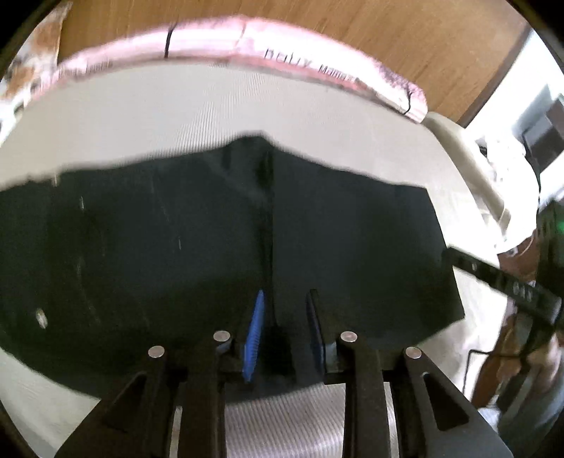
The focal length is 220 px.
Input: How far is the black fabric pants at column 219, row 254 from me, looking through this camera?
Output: 6.6 inches.
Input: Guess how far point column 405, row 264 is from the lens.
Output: 8.8 inches.
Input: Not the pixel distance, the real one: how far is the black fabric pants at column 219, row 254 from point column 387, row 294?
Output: 6.6 inches.
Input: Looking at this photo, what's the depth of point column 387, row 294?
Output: 7.9 inches.
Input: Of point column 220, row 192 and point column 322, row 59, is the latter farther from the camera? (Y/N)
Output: Y.
